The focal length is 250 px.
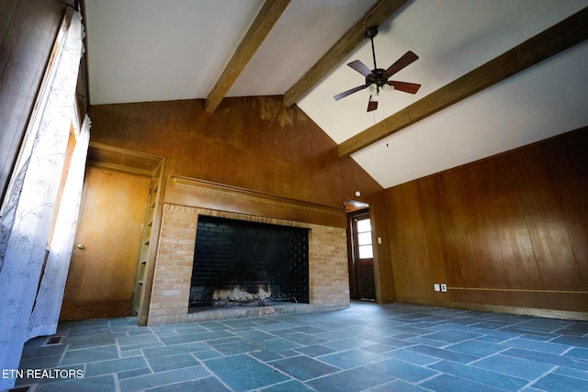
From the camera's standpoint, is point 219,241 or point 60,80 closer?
point 60,80

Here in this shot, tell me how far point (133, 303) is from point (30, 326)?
1.61 m

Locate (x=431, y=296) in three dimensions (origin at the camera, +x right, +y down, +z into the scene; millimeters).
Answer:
(2812, 2069, 5191)

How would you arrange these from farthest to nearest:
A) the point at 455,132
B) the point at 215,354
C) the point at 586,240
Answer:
the point at 455,132 → the point at 586,240 → the point at 215,354

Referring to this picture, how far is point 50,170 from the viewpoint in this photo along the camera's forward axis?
5.34 feet

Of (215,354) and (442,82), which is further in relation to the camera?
(442,82)

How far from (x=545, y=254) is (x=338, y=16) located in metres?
4.80

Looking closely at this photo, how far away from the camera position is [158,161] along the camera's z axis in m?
3.79

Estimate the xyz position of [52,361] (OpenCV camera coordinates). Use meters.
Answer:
(-1.71, 1.17, 1.80)

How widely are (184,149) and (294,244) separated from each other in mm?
2671

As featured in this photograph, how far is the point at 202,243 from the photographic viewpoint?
4125 millimetres

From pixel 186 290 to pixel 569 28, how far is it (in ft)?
18.9

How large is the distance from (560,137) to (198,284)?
6224 millimetres

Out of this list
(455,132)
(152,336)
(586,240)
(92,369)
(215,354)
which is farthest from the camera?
(455,132)

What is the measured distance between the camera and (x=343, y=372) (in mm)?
1640

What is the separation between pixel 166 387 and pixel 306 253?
363 centimetres

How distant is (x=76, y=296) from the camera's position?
352 cm

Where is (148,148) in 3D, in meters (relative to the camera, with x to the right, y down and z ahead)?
(-2.09, -0.69, 3.64)

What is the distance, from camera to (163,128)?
149 inches

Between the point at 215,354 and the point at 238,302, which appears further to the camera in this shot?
the point at 238,302

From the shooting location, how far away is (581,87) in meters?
3.47

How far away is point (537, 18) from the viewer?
10.2 ft

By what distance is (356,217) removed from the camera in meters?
7.38
